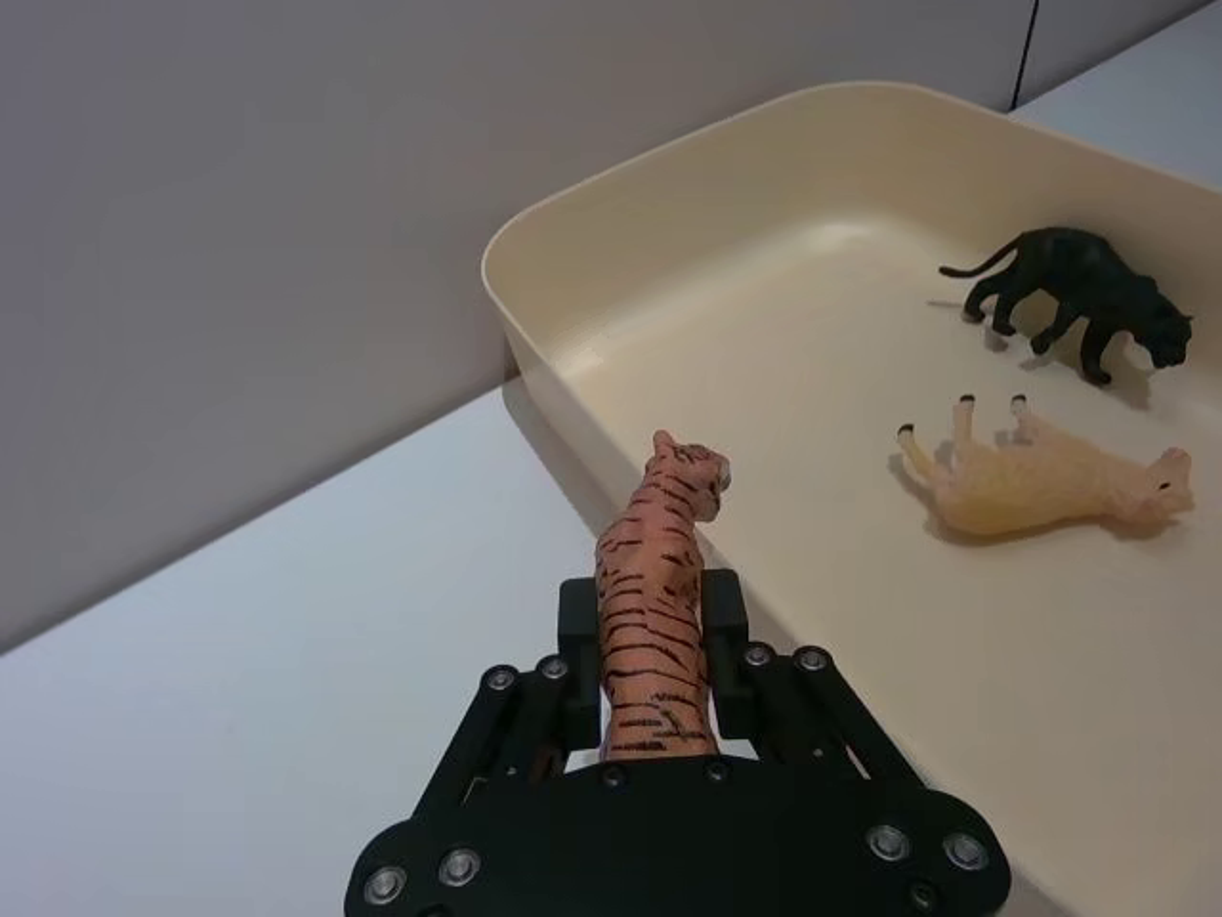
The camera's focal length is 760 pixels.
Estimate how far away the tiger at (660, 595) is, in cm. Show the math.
Physical size ~ 2.2 cm
Opposite edges: (598, 593), (701, 597)
Apparent size = sqrt((701 - 598)**2 + (597 - 593)**2) = 103 px
Distance from the camera = focal length * physical size / apparent size = 760 * 2.2 / 103 = 16.2 cm
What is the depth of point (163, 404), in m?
0.29
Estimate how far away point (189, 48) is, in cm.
23.3
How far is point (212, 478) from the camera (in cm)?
32.2
